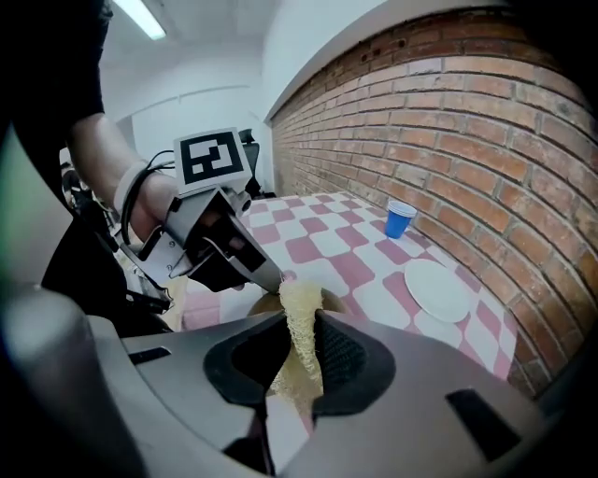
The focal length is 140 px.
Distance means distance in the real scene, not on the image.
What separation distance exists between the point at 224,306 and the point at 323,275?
17.6 centimetres

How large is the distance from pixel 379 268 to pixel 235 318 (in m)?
0.275

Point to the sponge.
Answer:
(301, 322)

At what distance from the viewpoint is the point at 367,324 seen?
0.074m

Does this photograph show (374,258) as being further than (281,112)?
No

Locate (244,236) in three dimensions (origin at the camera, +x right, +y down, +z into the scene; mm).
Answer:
(-52, -5, 124)

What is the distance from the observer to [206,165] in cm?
9.9

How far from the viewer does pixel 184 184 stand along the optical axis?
3.58 inches

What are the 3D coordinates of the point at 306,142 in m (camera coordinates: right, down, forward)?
(0.049, -0.780, 0.969)

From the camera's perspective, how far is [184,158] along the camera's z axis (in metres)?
0.091

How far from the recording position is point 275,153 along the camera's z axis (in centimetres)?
208.3

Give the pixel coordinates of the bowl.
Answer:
(329, 301)

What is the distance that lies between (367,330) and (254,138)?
9.626ft

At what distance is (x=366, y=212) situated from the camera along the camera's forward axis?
48.0cm

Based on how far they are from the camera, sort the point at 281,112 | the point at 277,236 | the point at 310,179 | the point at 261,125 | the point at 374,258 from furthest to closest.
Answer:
the point at 261,125 → the point at 281,112 → the point at 310,179 → the point at 277,236 → the point at 374,258

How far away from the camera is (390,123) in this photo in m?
0.354

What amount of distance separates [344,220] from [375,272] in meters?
0.210

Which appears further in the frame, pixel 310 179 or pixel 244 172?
pixel 310 179

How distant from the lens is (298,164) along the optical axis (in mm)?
1225
